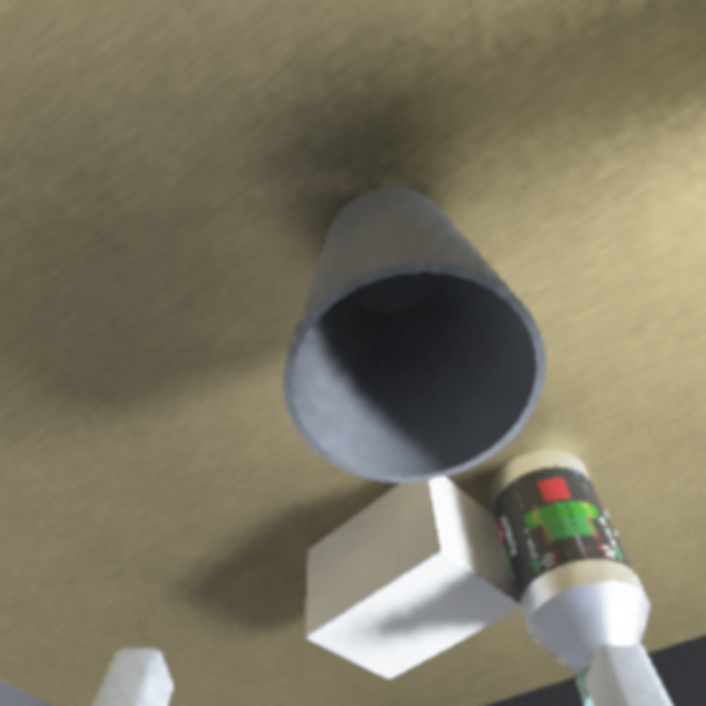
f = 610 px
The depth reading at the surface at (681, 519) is 0.404 m.
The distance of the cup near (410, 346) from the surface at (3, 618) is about 0.386 m.
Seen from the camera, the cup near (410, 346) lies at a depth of 0.288 m.
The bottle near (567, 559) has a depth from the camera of 0.297 m.
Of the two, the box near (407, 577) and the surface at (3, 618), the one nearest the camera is the box near (407, 577).
